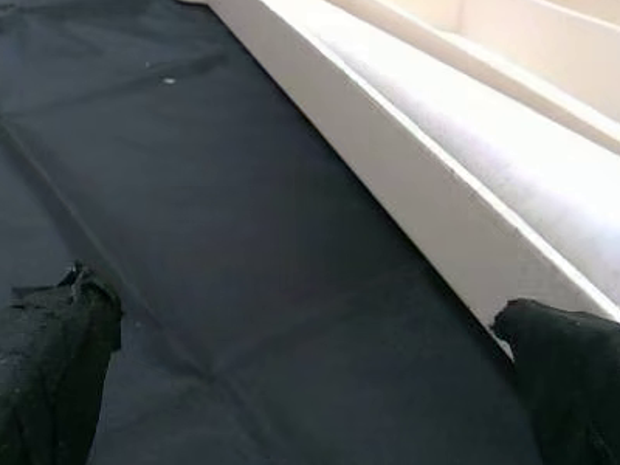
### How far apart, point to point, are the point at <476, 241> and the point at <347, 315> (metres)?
It's about 0.04 m.

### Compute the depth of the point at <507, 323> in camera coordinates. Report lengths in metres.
Its depth is about 0.11 m.

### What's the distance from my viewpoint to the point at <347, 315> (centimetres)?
The point at <347, 315> sits about 18 cm away.

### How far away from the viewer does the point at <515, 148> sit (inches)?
I'd say 6 in.

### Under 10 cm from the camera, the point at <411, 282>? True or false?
False.

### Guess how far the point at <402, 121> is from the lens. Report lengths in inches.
7 in from the camera.

